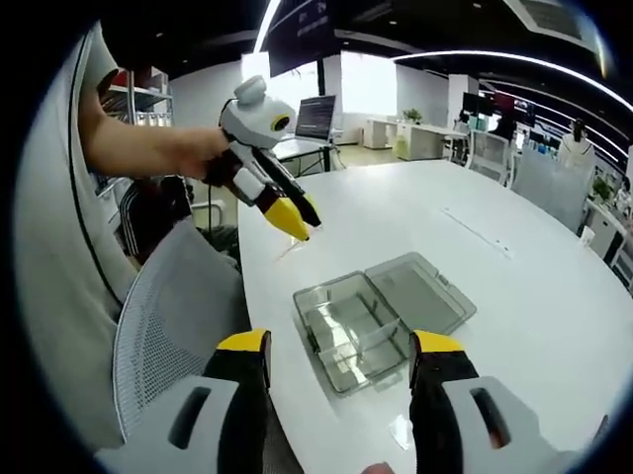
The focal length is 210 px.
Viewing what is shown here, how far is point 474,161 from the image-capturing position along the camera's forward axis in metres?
1.794

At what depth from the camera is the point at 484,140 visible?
1.564m

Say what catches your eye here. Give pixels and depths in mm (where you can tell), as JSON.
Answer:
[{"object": "thin strip", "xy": [478, 234], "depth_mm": 473}, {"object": "grey mesh chair", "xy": [168, 335]}, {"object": "clear divider", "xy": [362, 339]}, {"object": "white table", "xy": [524, 335]}]

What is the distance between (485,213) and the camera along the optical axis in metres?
0.565

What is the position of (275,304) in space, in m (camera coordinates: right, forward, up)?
(-0.098, 0.333, -0.109)

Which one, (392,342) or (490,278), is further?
(490,278)

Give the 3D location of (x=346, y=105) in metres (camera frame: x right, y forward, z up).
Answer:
(0.304, 4.032, 3.095)

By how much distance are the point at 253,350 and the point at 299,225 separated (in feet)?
0.432

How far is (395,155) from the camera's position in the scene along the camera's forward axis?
392.0cm

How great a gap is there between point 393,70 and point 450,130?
7.293ft

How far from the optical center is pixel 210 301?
0.907 feet

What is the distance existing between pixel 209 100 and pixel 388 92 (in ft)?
13.284

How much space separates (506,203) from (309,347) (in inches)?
35.36

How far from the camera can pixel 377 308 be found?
0.992 feet

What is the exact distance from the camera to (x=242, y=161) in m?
0.185

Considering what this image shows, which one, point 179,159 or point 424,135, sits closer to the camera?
point 179,159

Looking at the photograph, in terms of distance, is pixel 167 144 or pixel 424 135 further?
pixel 424 135

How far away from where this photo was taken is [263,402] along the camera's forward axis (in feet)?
0.187
